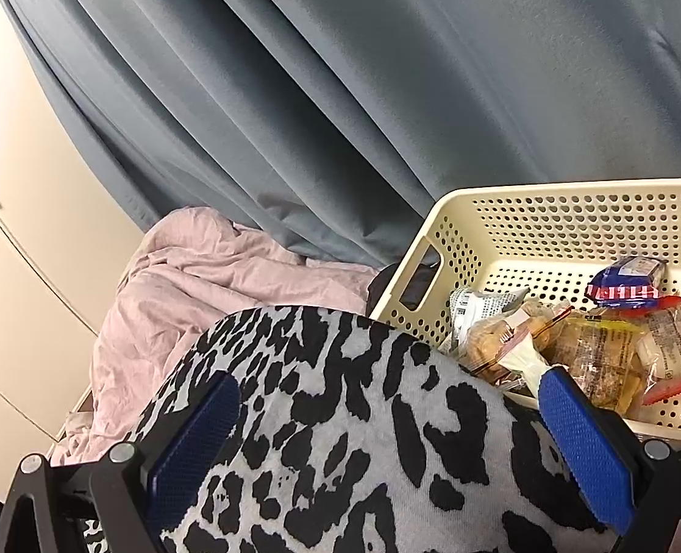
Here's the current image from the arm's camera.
Between the leopard-print cushion at (342, 473) and pixel (397, 107), the distance is 32.2 cm.
Checking the leopard-print cushion at (342, 473) against pixel (121, 360), the one with less depth is the leopard-print cushion at (342, 473).
Along the camera's viewing axis, pixel (361, 474) is 17.7 cm out.
From the lens, pixel (655, 60) is about 18.3 cm away.
Judging by eye, pixel (633, 86) is 19.3 cm from the camera.
